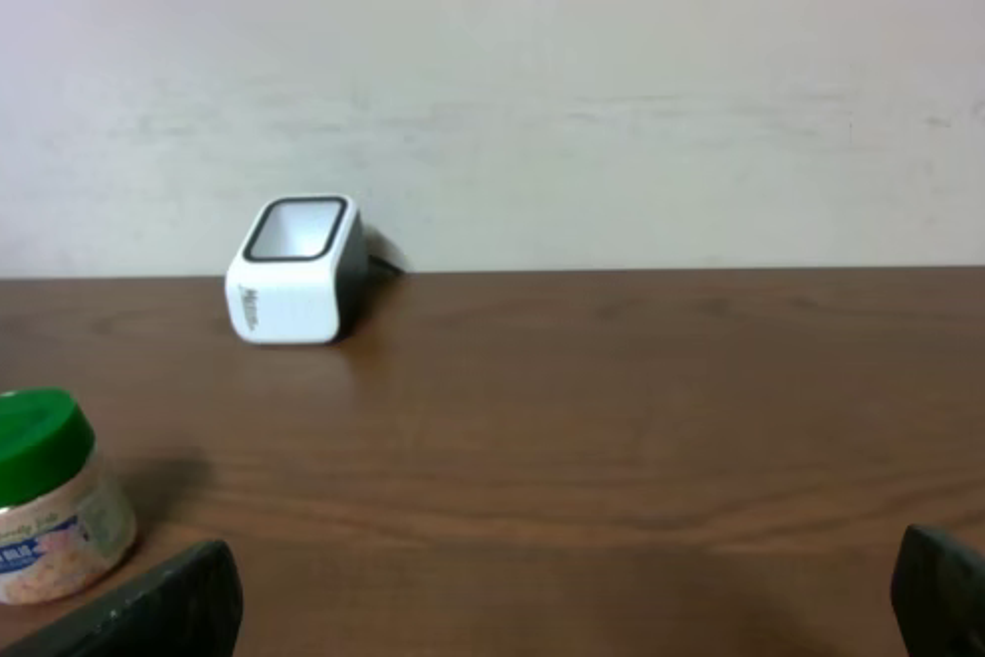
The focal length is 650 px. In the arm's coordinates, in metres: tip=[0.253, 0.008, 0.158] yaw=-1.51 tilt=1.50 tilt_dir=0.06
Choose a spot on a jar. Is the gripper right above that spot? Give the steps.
Jar: pixel (30, 514)
Where the gripper would land: below the image
Gap right in the image ≈ -0.237 m
Gap up in the image ≈ 0.143 m
Image right, in the arm's axes = (cos(yaw), sin(yaw)) = (cos(-1.51), sin(-1.51)) = (0.061, -0.998)
Image up, in the arm's axes = (-sin(yaw), cos(yaw)) = (0.998, 0.061)
Move = gap right × image right + gap up × image up = -0.237 × (0.061, -0.998) + 0.143 × (0.998, 0.061) = (0.128, 0.245) m
New position = tip + move = (0.253, 0.008) + (0.128, 0.245) = (0.381, 0.253) m
Distance to move = √(0.128² + 0.245²) = 0.276 m
Lined up (within 0.02 m)? 0.276 ≥ 0.02, so no
